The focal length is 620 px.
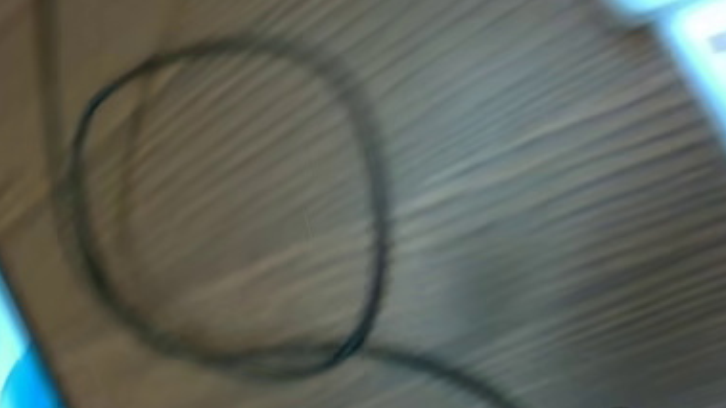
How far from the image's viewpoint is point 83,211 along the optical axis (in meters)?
0.365

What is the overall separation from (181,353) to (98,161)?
0.410ft

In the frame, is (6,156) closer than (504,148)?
No

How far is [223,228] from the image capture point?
338mm

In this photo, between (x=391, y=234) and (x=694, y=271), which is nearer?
(x=694, y=271)

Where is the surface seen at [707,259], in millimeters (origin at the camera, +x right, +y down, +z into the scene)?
(143, 23, 274)

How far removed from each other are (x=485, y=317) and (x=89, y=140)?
0.817 ft

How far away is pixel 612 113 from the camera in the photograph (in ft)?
0.928

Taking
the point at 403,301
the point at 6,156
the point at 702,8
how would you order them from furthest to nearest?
1. the point at 6,156
2. the point at 403,301
3. the point at 702,8

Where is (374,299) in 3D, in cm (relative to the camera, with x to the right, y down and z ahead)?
(0.5, 4.8, 31.4)

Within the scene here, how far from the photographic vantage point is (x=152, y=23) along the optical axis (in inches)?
13.70

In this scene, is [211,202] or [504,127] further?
[211,202]

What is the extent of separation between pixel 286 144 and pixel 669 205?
17.9 centimetres

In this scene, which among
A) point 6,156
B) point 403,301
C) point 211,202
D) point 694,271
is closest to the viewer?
point 694,271

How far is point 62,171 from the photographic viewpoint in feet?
1.208

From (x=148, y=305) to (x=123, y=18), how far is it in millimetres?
170

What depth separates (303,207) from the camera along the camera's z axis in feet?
1.063

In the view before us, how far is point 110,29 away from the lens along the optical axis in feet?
1.169

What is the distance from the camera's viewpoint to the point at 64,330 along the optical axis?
37.1 centimetres

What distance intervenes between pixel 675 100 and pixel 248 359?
0.787ft

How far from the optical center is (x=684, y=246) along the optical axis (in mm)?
276

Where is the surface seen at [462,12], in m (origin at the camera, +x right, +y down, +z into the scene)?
(0.046, -0.090, 0.300)

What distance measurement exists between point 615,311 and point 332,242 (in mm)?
134
